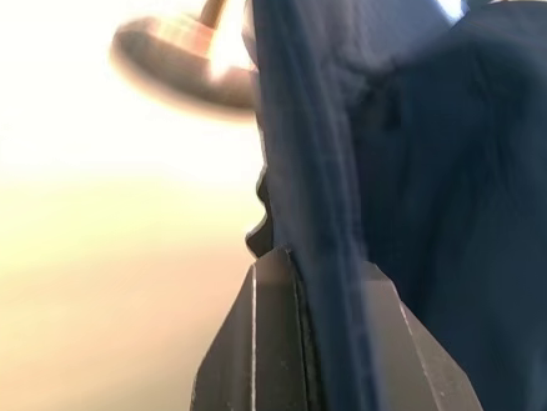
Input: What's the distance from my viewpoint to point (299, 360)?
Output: roughly 6.5 cm
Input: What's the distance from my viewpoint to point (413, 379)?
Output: roughly 6.5 cm
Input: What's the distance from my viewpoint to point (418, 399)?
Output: roughly 6.3 cm
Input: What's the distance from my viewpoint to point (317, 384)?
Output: roughly 6.6 cm
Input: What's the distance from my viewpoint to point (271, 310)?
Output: roughly 7.1 cm
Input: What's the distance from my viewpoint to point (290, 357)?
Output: roughly 6.5 cm
